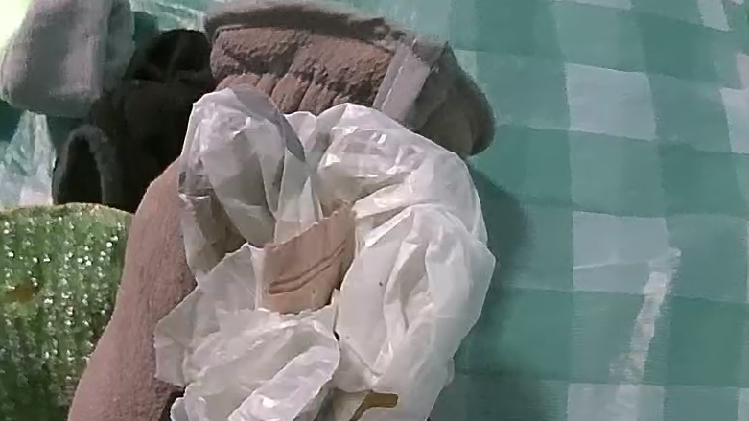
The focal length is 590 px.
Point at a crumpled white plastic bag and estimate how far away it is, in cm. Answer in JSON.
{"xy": [326, 295], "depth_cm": 9.8}
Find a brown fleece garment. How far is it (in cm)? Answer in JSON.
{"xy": [116, 352], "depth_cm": 15.2}
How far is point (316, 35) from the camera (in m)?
0.142
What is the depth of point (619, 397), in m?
0.167
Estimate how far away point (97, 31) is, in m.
0.191
